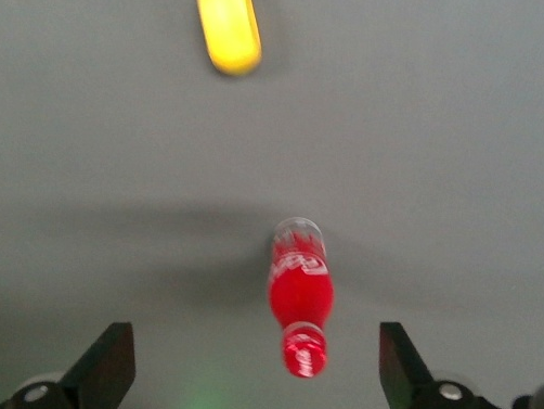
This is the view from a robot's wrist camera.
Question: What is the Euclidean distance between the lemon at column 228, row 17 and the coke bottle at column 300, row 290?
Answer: 20.7 cm.

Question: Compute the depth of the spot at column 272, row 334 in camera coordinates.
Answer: 45.9 cm.

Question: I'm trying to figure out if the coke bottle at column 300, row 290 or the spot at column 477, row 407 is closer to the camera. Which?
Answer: The spot at column 477, row 407.

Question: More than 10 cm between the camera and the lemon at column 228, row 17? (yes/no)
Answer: Yes.

